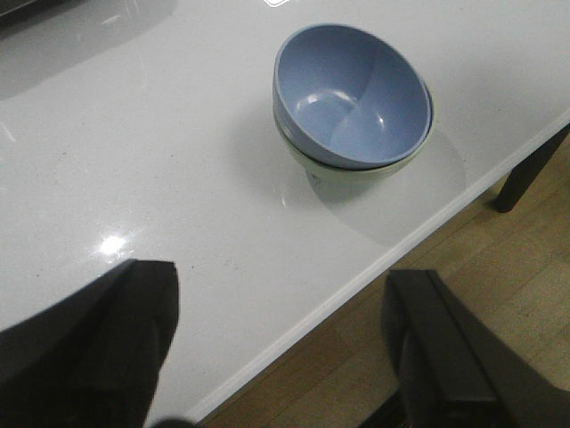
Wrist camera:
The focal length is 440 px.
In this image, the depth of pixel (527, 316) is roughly 1.099 m.
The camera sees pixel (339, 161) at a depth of 0.320 m.
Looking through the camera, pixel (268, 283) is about 0.350 m away.
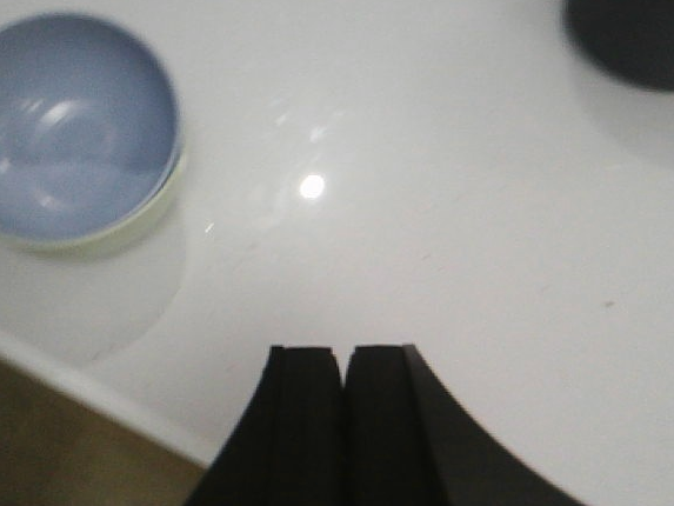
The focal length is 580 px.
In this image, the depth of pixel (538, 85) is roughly 0.477 m.
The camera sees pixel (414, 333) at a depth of 0.371 m.
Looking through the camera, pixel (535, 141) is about 0.449 m away.
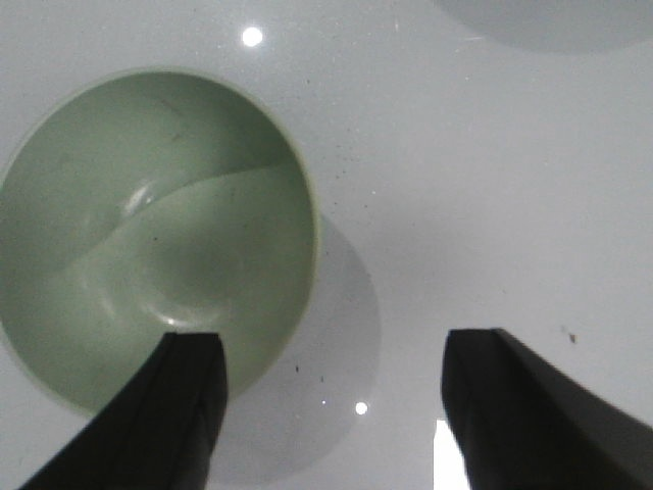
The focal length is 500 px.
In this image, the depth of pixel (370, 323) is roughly 0.235 m.
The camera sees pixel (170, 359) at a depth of 0.095 m.
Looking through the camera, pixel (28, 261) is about 0.224 m away.
